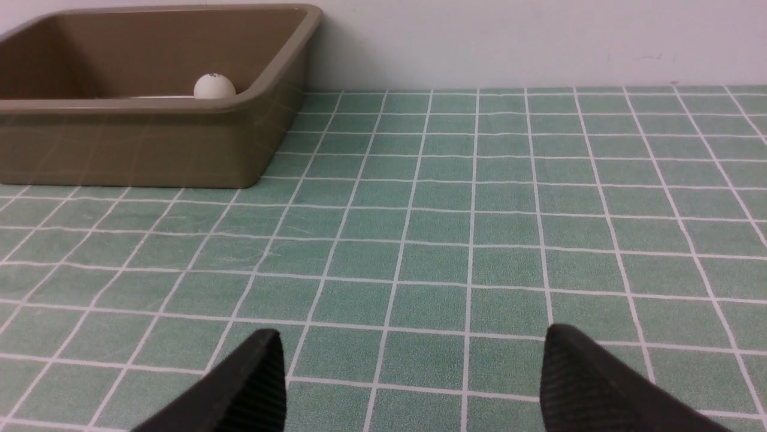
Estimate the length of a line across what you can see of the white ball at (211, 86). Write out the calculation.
Physical size ≈ 3.6 cm
Edge pixels: (195, 86), (233, 86)
Size in pixels = 233 - 195 = 38 px
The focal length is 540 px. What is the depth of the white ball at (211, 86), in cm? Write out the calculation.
Depth = focal length · physical size / size in pixels = 540 · 3.6 / 38 = 51.2 cm
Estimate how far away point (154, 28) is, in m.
0.555
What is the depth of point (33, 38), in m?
0.545
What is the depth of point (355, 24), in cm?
54.9
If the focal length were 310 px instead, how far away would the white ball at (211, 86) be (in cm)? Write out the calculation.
Depth = focal length · physical size / size in pixels = 310 · 3.6 / 38 = 29.4 cm
